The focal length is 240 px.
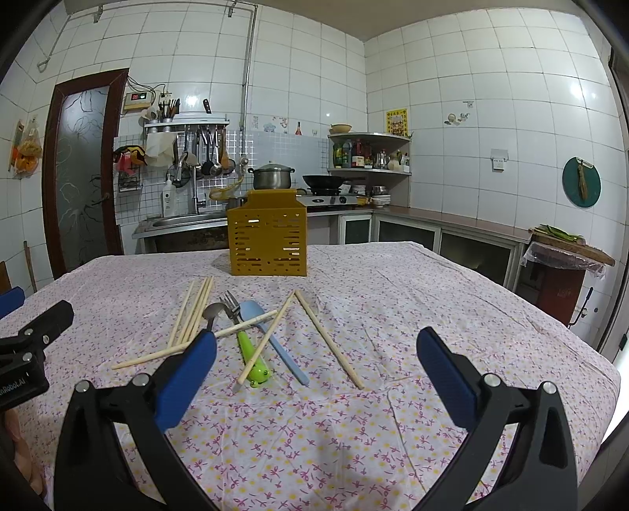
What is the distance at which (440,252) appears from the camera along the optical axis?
53.03 inches

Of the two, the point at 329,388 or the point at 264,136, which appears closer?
the point at 329,388

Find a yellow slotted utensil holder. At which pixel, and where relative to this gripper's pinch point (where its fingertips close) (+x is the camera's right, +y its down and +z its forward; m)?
(268, 236), offset (-0.089, -0.077, 0.316)

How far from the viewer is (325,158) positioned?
6.775ft

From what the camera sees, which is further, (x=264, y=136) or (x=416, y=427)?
(x=264, y=136)

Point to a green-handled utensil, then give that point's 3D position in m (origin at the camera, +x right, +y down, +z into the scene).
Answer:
(248,352), at (-0.070, 0.099, 0.233)

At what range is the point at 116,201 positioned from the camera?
1.167 metres

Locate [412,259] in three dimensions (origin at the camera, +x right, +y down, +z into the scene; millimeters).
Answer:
(236, 4, 554)

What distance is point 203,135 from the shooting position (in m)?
1.346

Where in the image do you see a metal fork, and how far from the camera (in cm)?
[230,305], 34.1 cm

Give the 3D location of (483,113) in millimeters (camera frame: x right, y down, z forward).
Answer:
(1293, -1108, 1271)

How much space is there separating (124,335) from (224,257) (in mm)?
347

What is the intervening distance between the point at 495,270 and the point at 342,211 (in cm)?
101.8

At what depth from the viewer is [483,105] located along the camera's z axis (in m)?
1.247

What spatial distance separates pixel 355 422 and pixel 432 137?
2.165 meters

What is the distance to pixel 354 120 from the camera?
7.030 ft

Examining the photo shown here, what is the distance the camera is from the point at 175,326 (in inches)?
10.90

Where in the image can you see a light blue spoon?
(275, 338)

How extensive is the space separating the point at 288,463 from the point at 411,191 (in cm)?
222.2

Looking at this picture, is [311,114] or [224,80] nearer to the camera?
[224,80]

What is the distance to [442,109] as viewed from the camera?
1.549m
